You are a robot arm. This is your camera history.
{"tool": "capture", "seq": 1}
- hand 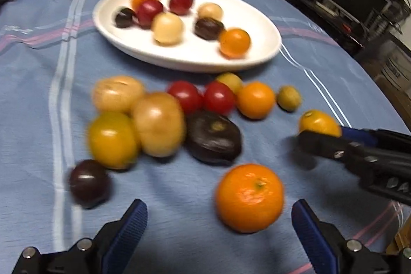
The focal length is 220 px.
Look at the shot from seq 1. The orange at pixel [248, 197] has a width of 4.3 cm.
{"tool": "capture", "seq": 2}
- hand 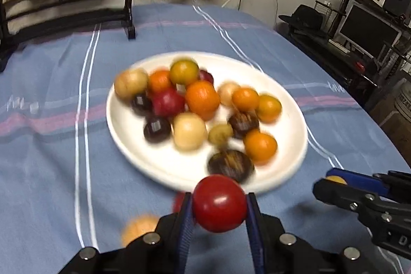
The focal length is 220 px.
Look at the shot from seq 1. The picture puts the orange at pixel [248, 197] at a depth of 12.1 cm.
